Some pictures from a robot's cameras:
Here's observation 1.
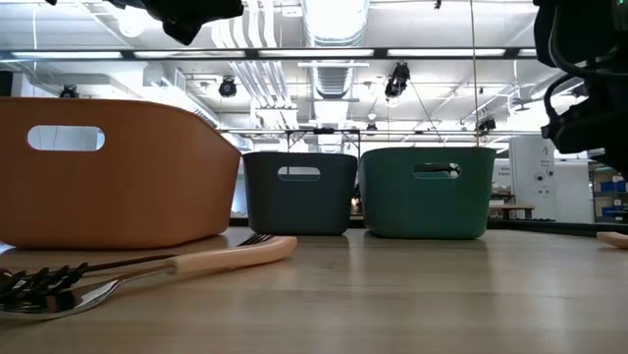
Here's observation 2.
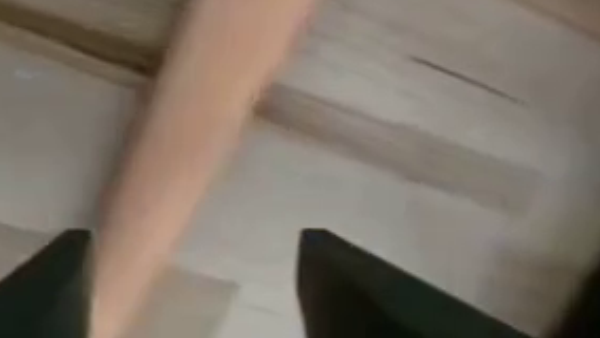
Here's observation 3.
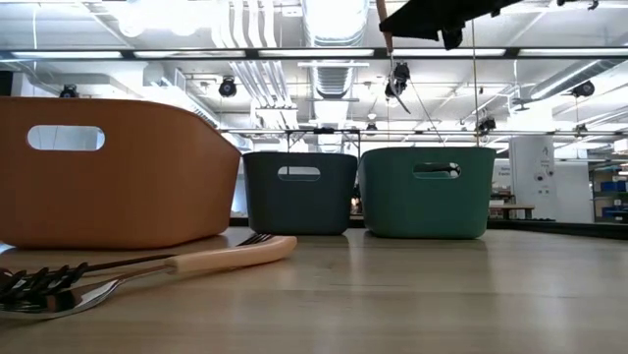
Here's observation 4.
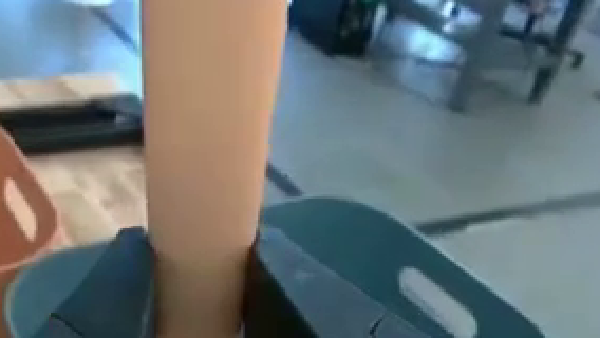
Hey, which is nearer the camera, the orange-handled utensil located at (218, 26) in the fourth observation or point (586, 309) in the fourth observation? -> The orange-handled utensil located at (218, 26) in the fourth observation.
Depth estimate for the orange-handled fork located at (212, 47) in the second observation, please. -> 5.0 inches.
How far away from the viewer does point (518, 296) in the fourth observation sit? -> 88.1 inches.
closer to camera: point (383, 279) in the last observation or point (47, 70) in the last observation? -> Point (383, 279) in the last observation.
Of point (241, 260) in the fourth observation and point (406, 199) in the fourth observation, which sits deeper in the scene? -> Point (406, 199) in the fourth observation.
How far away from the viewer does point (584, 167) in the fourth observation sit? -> 124.9 inches.
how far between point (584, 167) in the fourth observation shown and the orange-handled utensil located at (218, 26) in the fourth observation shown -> 129.9 inches.
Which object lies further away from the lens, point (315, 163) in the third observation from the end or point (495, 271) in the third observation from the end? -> Point (495, 271) in the third observation from the end.
